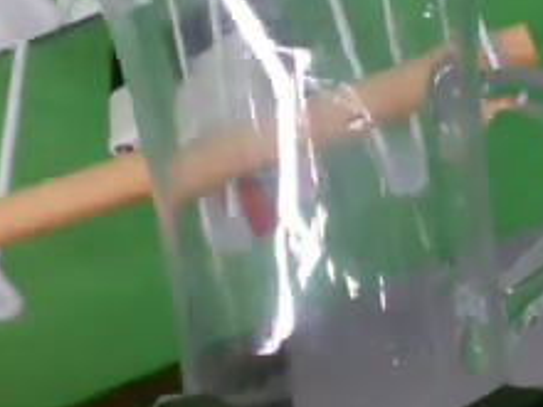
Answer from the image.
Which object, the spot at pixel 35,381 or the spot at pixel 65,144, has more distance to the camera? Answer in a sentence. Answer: The spot at pixel 35,381 is farther.
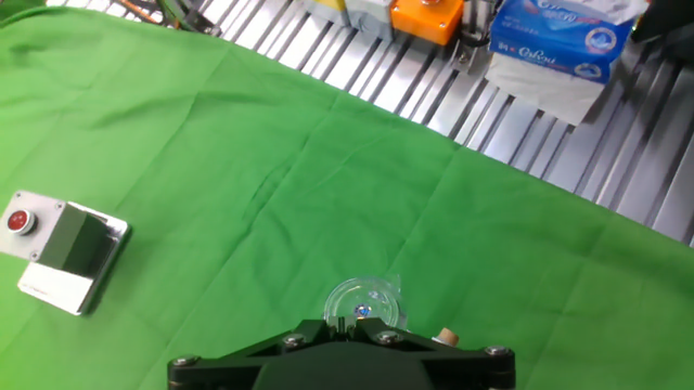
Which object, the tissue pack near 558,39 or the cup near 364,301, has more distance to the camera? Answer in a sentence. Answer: The tissue pack is farther.
